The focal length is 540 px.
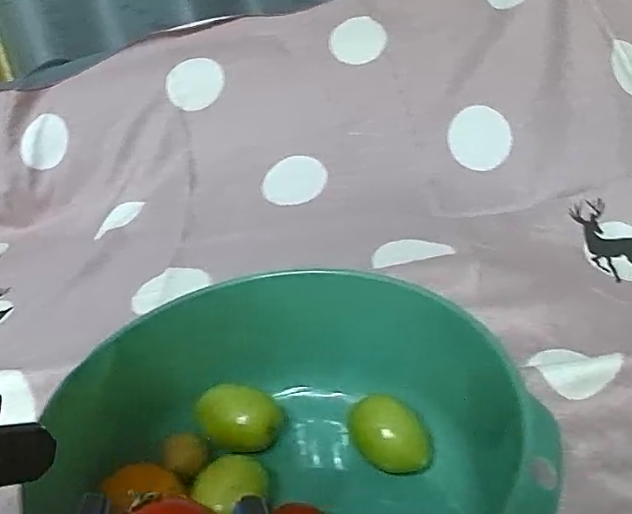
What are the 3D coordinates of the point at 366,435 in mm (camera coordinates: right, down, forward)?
(26, 85, 250)

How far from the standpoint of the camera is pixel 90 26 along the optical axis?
92.9cm

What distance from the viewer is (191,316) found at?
27.8cm

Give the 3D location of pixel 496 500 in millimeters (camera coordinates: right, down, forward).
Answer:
(75, 87, 184)

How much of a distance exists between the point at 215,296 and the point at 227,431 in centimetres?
7.2

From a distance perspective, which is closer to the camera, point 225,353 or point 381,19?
point 225,353

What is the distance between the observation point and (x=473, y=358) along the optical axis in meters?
0.230

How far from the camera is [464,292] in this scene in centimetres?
37.9

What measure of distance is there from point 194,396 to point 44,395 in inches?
4.37

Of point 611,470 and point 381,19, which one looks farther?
point 381,19

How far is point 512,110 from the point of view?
1.694ft

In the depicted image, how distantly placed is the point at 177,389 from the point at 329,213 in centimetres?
28.0

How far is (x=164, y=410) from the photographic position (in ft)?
0.898

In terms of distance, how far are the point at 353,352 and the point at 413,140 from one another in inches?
13.06

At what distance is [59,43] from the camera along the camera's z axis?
923 millimetres

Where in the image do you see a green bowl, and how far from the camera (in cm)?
(480,349), 22.3 cm

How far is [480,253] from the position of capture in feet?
1.393

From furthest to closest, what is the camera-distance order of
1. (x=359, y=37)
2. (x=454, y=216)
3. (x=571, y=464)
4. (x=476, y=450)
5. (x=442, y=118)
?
(x=359, y=37)
(x=442, y=118)
(x=454, y=216)
(x=571, y=464)
(x=476, y=450)
